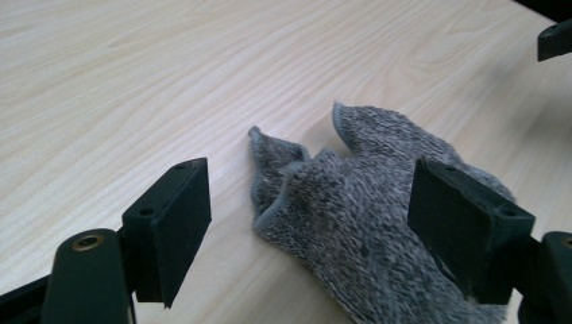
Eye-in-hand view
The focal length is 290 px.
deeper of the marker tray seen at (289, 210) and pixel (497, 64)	Can't see any marker tray
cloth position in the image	(364, 208)
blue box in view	NO
